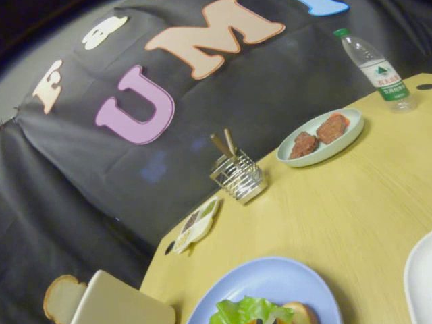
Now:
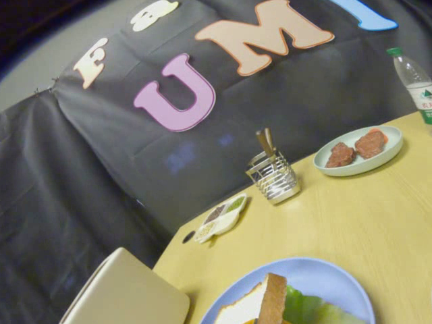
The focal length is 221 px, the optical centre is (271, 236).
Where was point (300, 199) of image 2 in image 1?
[267, 195]
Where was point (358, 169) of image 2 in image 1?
[321, 155]
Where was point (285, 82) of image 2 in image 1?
[241, 79]
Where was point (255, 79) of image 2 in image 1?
[210, 81]
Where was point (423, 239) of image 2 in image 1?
[392, 221]
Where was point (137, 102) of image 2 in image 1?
[99, 121]
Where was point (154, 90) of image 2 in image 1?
[113, 106]
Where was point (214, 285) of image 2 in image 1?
[196, 293]
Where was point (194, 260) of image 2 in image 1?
[176, 270]
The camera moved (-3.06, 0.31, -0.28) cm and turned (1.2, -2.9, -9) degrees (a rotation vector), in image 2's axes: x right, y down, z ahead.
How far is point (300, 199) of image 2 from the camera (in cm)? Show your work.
Same point in image 1: (267, 195)
Lens distortion: too large to triangulate
Depth ≈ 45.3 cm
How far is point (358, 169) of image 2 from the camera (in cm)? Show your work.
Same point in image 1: (321, 155)
Lens distortion: too large to triangulate
Depth ≈ 36.7 cm
